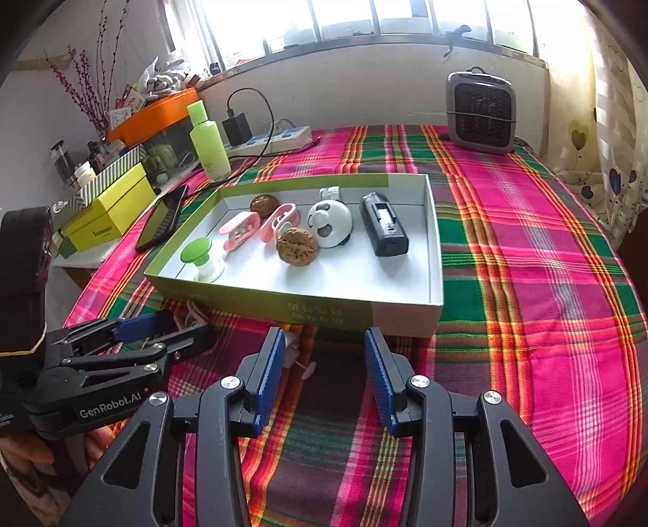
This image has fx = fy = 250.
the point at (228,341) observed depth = 17 cm
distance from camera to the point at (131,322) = 15 cm
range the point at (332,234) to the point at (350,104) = 48 cm
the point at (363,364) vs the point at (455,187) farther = the point at (455,187)
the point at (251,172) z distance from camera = 38 cm
